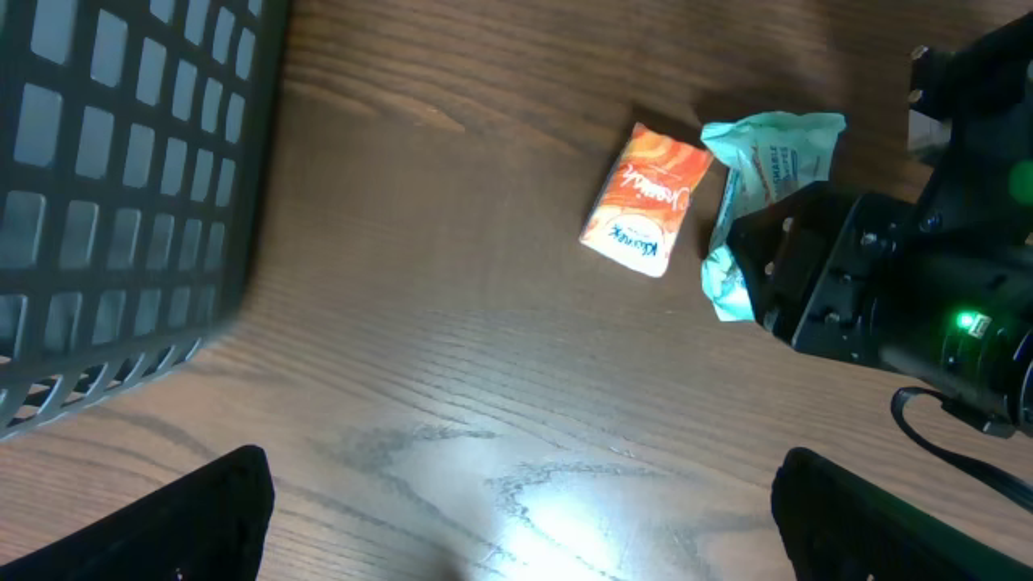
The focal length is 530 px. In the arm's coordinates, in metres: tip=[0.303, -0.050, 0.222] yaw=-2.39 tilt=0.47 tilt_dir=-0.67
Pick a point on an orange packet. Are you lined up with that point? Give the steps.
Orange packet: pixel (633, 226)
Spot straight below the gripper: (545, 348)
Offset right in the image ≈ 0.047 m
Offset up in the image ≈ 0.071 m
Image right, in the arm's axes = (cos(yaw), sin(yaw)) = (cos(-2.39), sin(-2.39)) = (-0.731, -0.683)
Image up, in the arm's axes = (-sin(yaw), cos(yaw)) = (0.683, -0.731)
Move = offset right × image right + offset up × image up = 0.047 × (-0.731, -0.683) + 0.071 × (0.683, -0.731) = (0.014, -0.084) m
New position = tip + move = (0.303, -0.050) + (0.014, -0.084) = (0.317, -0.134) m
Distance to move = √(0.014² + (-0.084)²) = 0.085 m
Lined up (within 0.02 m)? 0.085 ≥ 0.02, so no
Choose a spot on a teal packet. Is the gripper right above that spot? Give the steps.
Teal packet: pixel (772, 147)
Spot straight below the gripper: (545, 348)
Offset right in the image ≈ 0.123 m
Offset up in the image ≈ 0.116 m
Image right, in the arm's axes = (cos(yaw), sin(yaw)) = (cos(-2.39), sin(-2.39)) = (-0.731, -0.683)
Image up, in the arm's axes = (-sin(yaw), cos(yaw)) = (0.683, -0.731)
Move = offset right × image right + offset up × image up = 0.123 × (-0.731, -0.683) + 0.116 × (0.683, -0.731) = (-0.011, -0.169) m
New position = tip + move = (0.303, -0.050) + (-0.011, -0.169) = (0.292, -0.219) m
Distance to move = √((-0.011)² + (-0.169)²) = 0.169 m
Lined up (within 0.02 m)? 0.169 ≥ 0.02, so no
